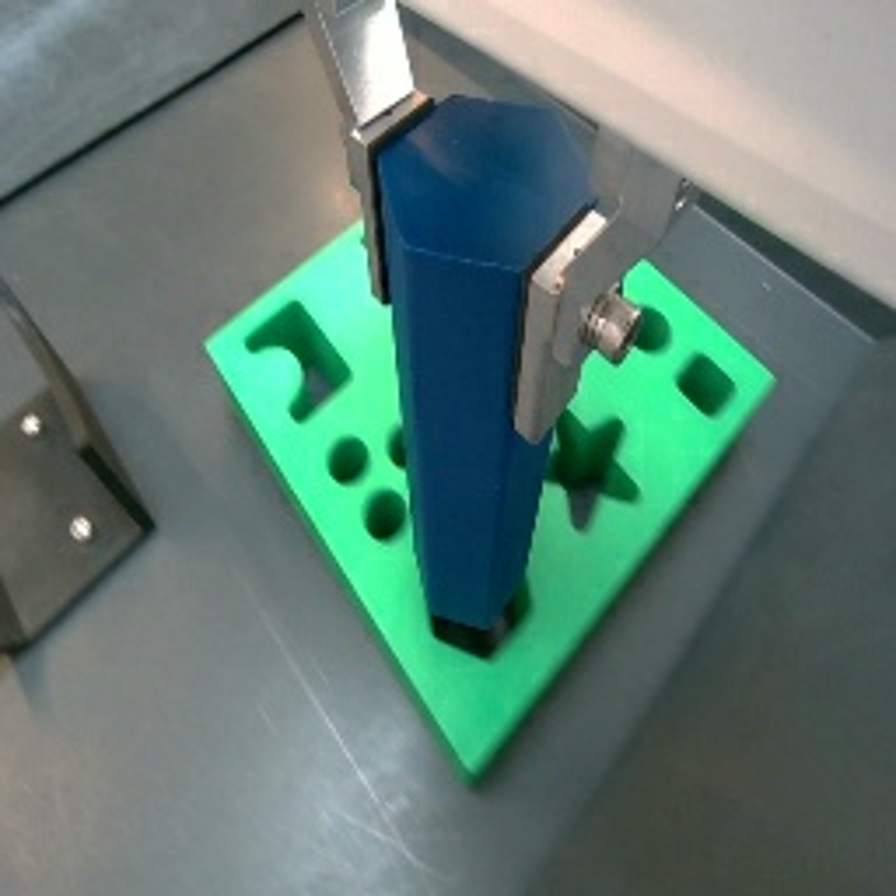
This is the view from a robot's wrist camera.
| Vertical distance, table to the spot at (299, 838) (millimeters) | 0 |
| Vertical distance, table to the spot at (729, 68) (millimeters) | 254 |
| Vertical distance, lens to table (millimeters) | 295 |
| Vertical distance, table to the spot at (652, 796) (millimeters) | 25 |
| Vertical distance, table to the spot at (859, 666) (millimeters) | 63 |
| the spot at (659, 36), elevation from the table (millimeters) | 253 |
